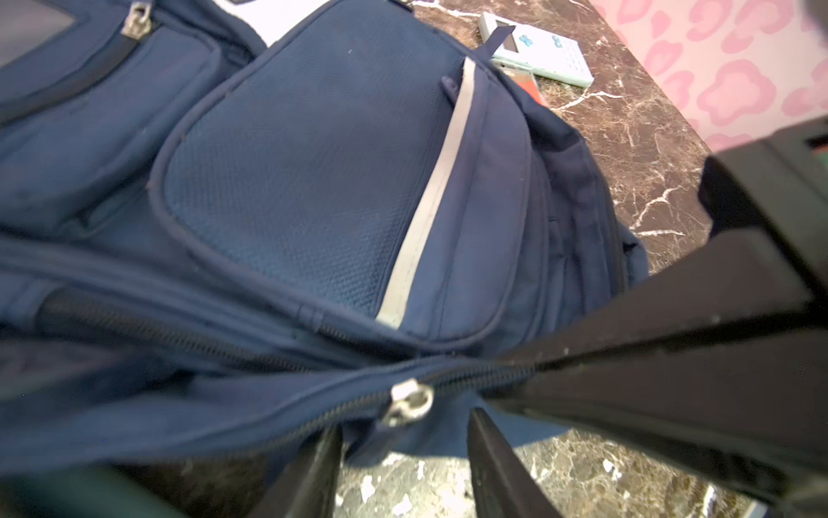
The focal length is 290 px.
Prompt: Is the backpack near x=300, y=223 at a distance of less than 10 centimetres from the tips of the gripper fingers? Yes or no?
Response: yes

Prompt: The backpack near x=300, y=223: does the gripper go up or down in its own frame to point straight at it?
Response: up

